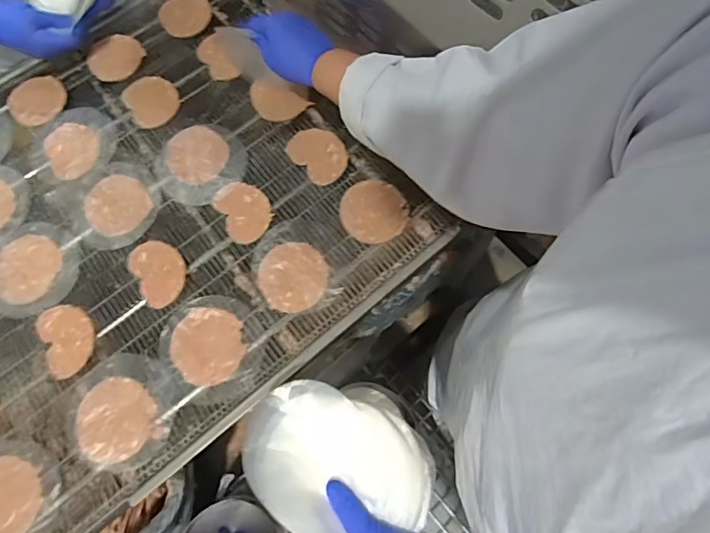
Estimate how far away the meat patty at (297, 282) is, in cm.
62.1
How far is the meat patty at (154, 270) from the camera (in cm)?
63.0
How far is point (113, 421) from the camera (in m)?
0.56
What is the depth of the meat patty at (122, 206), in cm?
67.1
